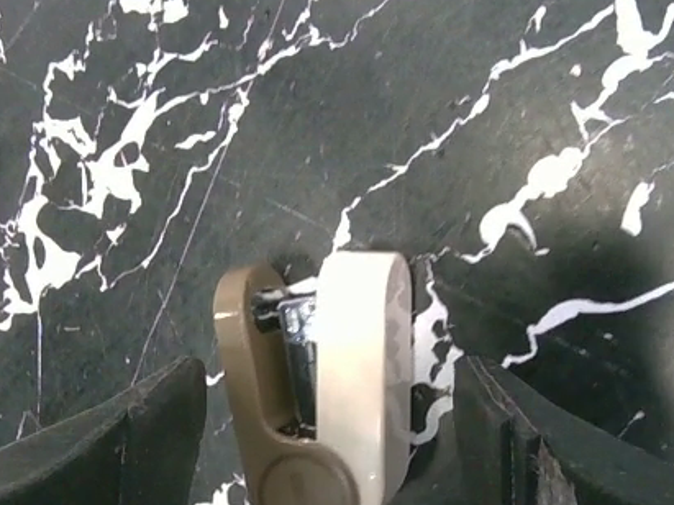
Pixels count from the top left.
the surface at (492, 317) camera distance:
0.149m
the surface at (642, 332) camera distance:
0.137m
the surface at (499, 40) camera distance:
0.149m
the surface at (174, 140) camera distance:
0.181m
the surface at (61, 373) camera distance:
0.196m
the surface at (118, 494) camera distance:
0.096m
